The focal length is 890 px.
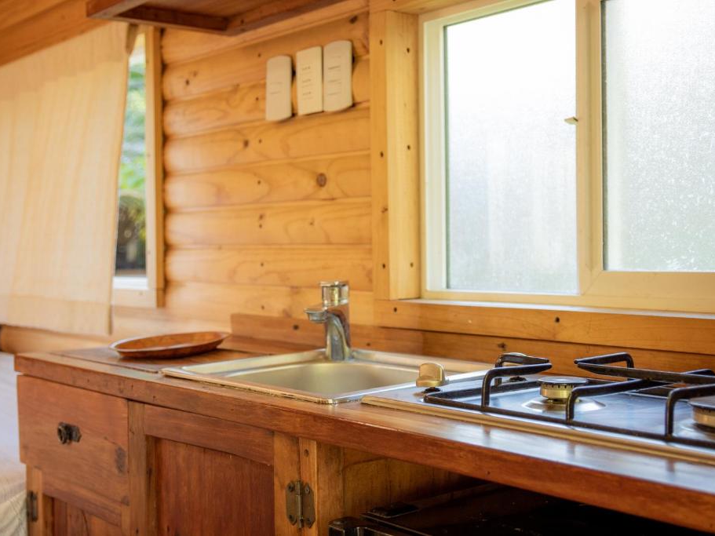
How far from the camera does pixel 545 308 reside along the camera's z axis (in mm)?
1843

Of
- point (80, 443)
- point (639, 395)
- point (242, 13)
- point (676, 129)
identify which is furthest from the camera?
point (242, 13)

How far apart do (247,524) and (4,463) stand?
1.24 metres

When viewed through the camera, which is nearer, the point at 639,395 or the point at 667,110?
the point at 639,395

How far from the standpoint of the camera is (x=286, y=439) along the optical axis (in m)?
1.51

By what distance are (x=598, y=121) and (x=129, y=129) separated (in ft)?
7.51

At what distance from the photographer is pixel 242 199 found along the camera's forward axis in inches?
105

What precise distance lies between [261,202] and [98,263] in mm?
843

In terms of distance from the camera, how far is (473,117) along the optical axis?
2.17 m

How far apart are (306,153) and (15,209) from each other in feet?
5.69

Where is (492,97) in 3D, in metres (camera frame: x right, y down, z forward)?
(0.32, -0.41, 2.12)

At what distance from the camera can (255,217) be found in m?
2.64

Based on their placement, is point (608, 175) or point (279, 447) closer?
point (279, 447)

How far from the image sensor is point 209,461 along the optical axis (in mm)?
1708

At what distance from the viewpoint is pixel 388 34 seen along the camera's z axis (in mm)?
2144

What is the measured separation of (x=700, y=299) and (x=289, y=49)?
4.40 ft

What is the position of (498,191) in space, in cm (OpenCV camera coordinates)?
(34, -18, 210)

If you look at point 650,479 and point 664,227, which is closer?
point 650,479

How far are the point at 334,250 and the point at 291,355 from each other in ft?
1.32

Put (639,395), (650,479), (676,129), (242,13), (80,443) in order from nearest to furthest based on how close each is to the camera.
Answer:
(650,479) < (639,395) < (676,129) < (80,443) < (242,13)

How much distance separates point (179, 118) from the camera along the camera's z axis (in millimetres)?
2904

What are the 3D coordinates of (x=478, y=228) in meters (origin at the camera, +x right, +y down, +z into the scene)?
(0.29, -0.10, 2.15)

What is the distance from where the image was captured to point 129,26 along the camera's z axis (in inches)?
117
